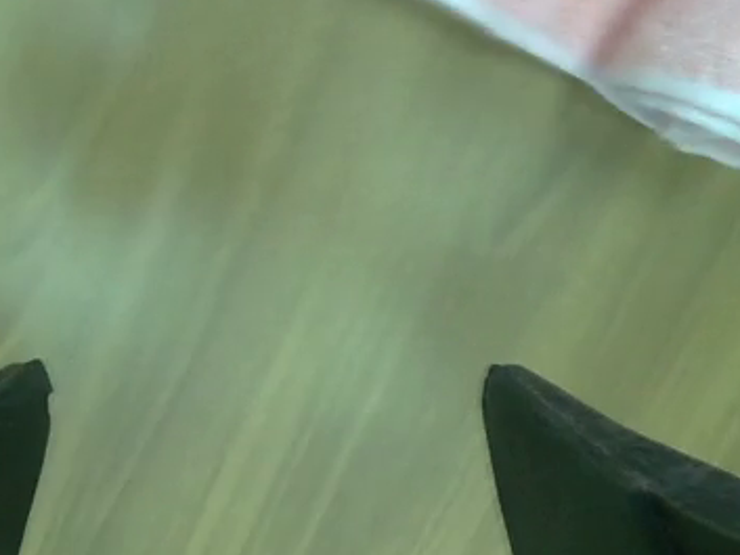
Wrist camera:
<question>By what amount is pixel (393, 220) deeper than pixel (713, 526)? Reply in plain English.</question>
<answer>Depth-wise, pixel (393, 220) exceeds pixel (713, 526) by 19.8 cm.</answer>
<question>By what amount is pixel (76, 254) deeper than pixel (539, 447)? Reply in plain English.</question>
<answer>Depth-wise, pixel (76, 254) exceeds pixel (539, 447) by 13.8 cm.</answer>
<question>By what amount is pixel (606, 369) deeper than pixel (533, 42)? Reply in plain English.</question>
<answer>Depth-wise, pixel (606, 369) exceeds pixel (533, 42) by 4.4 cm.</answer>
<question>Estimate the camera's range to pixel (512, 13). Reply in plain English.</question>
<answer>Seen from the camera, pixel (512, 13) lies at a depth of 26.0 cm.</answer>
